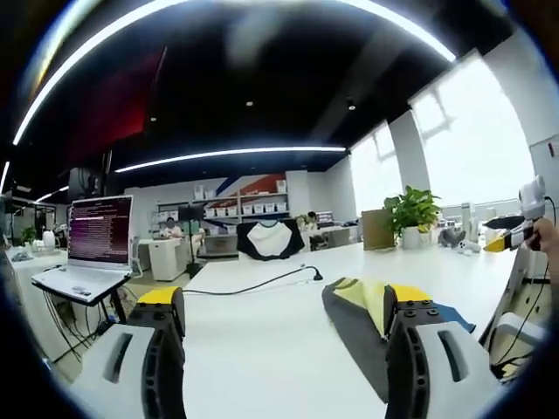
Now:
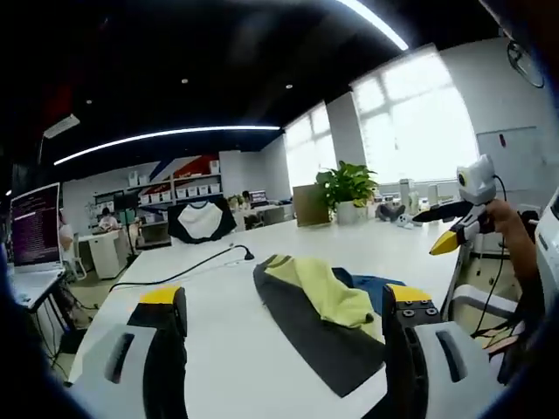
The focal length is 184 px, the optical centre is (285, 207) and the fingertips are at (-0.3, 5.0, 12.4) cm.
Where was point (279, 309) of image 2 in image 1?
[345, 328]
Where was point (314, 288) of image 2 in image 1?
[378, 310]
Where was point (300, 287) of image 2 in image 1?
[365, 309]
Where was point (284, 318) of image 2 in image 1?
[349, 336]
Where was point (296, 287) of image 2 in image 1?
[362, 309]
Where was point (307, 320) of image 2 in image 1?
[370, 340]
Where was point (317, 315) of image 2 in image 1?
[378, 335]
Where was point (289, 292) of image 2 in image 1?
[355, 313]
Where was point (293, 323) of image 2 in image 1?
[357, 341]
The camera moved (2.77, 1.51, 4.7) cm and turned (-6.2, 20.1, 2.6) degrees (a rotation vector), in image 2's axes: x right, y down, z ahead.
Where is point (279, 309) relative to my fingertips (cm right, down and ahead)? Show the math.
Match in image 1: (345, 328)
Lens distortion: too large to triangulate
Depth by eye: about 30.6 cm
Right of the camera: about -1.3 cm
Down from the camera: about 19.1 cm
Offset = (right, down, depth) - fingertips = (-1.3, 19.1, 30.6) - (-0.3, 5.0, 12.4) = (-1.0, 14.1, 18.2) cm
Would the fingertips close on that exact spot? no
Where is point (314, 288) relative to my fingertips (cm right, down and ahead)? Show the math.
Match in image 1: (378, 310)
Lens distortion: too large to triangulate
Depth by eye: about 33.1 cm
Right of the camera: about 5.7 cm
Down from the camera: about 15.8 cm
Offset = (right, down, depth) - fingertips = (5.7, 15.8, 33.1) - (-0.3, 5.0, 12.4) = (6.0, 10.8, 20.7) cm
Would the fingertips close on that exact spot? no
